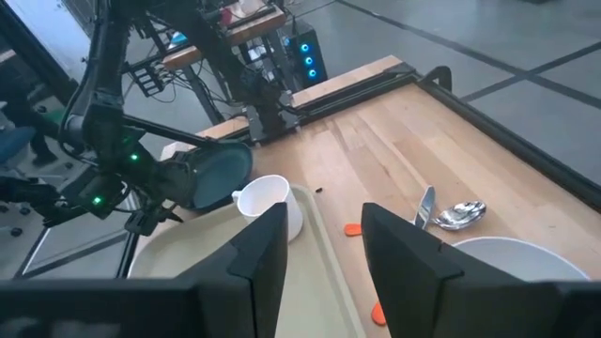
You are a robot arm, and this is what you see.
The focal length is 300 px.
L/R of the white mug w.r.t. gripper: left
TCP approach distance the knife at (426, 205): 32.0 cm
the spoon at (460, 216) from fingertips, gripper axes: 21.3 cm right, 15.6 cm down, 27.3 cm forward
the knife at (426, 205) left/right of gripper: right
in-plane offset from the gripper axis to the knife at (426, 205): 18.4 cm right, 16.3 cm down
